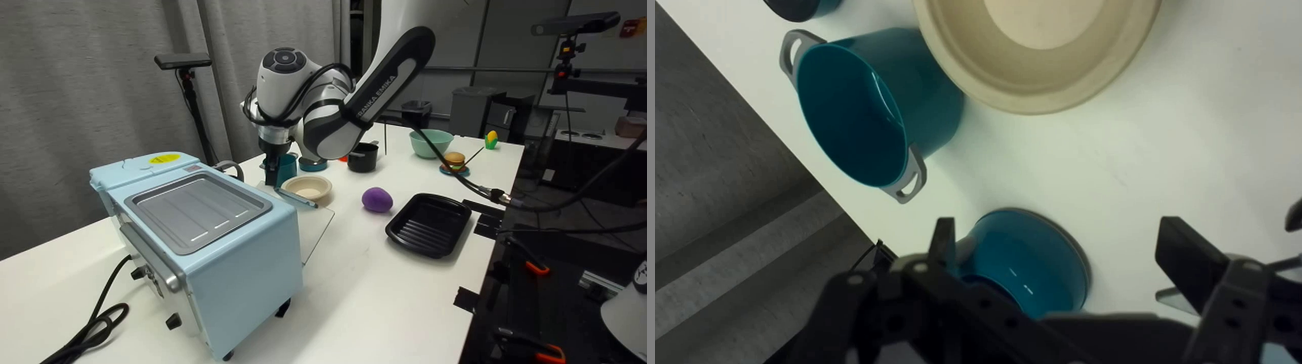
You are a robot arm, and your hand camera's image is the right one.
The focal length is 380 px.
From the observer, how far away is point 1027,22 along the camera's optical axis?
25.1cm

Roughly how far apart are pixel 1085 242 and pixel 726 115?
716mm

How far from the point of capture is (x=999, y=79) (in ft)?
0.827

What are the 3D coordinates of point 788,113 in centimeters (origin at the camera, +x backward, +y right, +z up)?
(-47.7, -24.0, 8.8)

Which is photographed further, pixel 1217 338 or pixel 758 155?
pixel 758 155

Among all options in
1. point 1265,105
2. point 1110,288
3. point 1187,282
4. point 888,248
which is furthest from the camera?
point 888,248

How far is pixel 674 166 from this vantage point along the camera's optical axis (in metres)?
0.638

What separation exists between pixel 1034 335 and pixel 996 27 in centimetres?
23.2

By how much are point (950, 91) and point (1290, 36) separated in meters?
0.206

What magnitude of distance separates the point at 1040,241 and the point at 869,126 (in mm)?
188

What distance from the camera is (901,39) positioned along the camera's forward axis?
0.923 feet

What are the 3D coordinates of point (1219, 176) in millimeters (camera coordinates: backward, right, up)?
(-235, 151, 3)

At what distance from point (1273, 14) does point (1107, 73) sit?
8.1cm

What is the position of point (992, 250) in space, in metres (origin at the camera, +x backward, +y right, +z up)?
(-0.307, 0.012, -0.056)

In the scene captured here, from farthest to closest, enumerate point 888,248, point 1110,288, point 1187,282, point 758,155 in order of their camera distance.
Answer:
point 758,155
point 888,248
point 1110,288
point 1187,282

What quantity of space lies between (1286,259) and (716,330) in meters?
0.747

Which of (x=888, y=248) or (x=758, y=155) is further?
(x=758, y=155)

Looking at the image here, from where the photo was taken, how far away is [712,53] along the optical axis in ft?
1.684

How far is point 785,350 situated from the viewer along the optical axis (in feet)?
1.354

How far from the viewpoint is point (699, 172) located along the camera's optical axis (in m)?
0.650

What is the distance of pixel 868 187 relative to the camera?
0.460 meters

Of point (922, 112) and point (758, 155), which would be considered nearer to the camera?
point (922, 112)

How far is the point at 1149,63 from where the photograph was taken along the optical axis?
225 millimetres
